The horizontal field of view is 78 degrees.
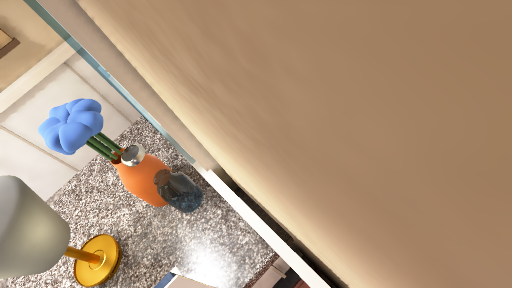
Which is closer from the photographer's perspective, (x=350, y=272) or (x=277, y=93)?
(x=277, y=93)

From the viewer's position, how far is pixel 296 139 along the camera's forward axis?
270mm

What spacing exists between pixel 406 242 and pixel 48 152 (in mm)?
3162

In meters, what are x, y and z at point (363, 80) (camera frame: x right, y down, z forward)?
(0.045, -0.027, 0.133)

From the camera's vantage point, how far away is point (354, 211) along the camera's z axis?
304 mm

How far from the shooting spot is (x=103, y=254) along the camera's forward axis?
1798 millimetres

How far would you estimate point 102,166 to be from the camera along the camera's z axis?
2.226m

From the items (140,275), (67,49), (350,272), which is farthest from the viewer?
(67,49)

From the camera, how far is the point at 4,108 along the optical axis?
7.656 ft

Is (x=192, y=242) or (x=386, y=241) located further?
(x=192, y=242)

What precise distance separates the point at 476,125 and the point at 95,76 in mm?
3007

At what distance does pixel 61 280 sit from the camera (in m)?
1.850

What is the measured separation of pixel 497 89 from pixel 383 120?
0.187 feet

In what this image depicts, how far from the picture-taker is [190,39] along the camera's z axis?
11.20 inches

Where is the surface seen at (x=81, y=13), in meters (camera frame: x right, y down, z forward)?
(-0.466, -0.349, 0.847)

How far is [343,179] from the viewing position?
0.836 ft

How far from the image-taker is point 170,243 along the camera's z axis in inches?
69.06

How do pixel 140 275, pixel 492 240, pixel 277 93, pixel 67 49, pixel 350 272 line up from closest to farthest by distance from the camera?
pixel 492 240
pixel 277 93
pixel 350 272
pixel 140 275
pixel 67 49

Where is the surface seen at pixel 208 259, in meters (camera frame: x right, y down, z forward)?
(-0.246, 0.597, 1.640)

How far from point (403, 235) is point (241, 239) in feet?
4.816

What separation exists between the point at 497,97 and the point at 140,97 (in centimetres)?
111.8

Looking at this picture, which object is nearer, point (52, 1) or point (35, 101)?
point (52, 1)

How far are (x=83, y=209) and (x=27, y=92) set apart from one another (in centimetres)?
107.7
